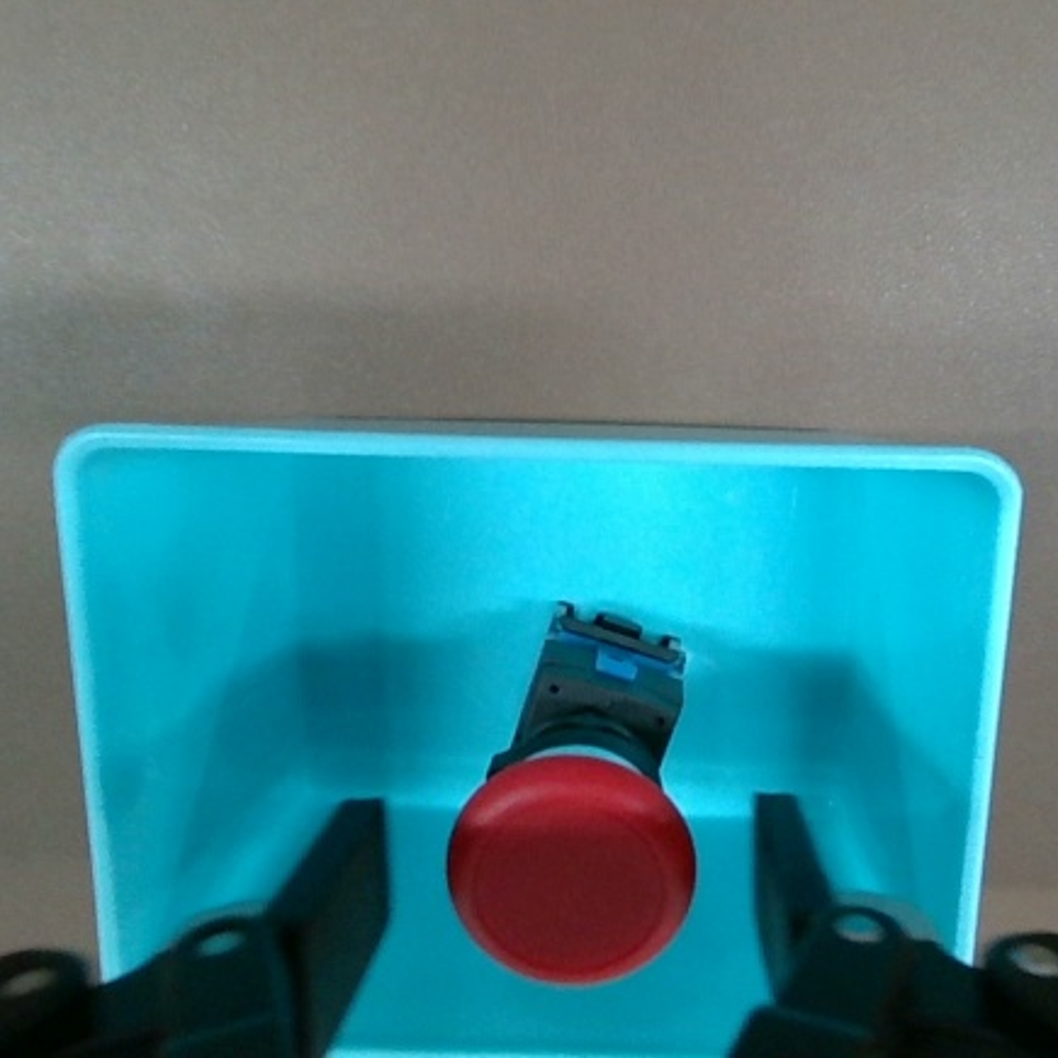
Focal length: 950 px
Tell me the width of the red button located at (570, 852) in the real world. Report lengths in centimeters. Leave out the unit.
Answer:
3.7
